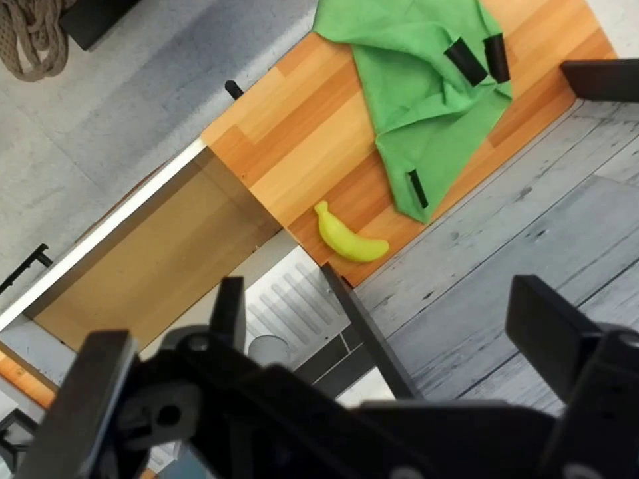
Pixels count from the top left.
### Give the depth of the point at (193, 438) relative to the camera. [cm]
Close to 11.2 cm.

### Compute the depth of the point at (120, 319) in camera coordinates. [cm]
Depth: 62.6 cm.

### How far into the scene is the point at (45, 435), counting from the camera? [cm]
Looks like 8.3 cm.

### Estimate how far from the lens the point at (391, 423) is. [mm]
It's about 89 mm away.

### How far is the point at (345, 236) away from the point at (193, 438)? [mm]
Close to 426 mm.

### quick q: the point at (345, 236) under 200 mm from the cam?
No.

